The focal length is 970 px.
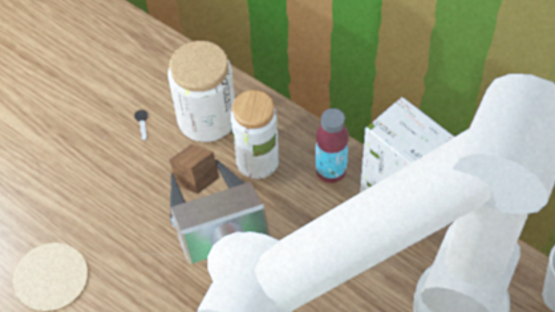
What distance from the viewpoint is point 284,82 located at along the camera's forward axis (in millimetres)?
2125

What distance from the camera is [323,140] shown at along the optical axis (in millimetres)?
1302

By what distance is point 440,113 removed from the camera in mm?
1827

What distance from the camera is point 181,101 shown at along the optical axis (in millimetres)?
1350

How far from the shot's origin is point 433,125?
4.017ft

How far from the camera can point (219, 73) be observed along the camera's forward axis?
132.2cm

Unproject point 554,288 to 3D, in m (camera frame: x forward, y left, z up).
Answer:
(1.217, -0.345, -0.166)

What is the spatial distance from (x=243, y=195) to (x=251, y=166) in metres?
0.186

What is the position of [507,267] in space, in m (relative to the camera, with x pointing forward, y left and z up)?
(1.162, -0.274, -0.133)

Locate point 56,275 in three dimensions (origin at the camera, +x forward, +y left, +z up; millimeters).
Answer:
(1314, 299, -162)

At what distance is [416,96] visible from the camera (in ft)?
6.027

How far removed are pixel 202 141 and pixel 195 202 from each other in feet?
0.826

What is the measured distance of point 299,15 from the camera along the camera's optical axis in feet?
6.216

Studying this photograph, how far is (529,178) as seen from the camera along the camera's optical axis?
2.901ft
